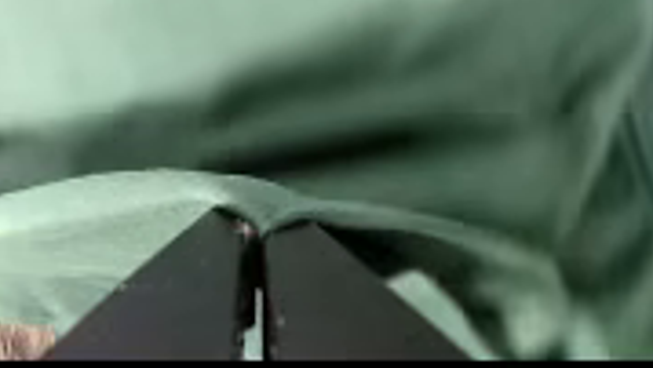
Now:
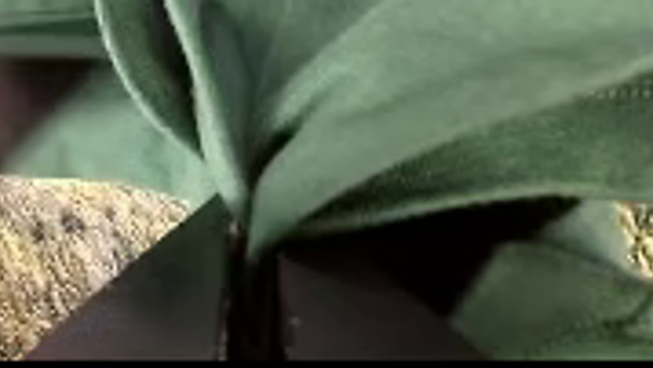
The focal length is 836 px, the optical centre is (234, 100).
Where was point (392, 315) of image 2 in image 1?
on the gripper
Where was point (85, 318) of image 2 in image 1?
on the gripper
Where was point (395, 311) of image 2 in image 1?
on the gripper
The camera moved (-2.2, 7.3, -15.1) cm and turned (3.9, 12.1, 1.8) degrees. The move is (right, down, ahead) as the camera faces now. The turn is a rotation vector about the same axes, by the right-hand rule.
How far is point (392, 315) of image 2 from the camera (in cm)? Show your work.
In image 1: it moves with the camera, so can't triangulate
Estimated depth ≈ 13.5 cm
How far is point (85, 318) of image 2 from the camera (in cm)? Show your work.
In image 1: it moves with the camera, so can't triangulate
Estimated depth ≈ 13.3 cm
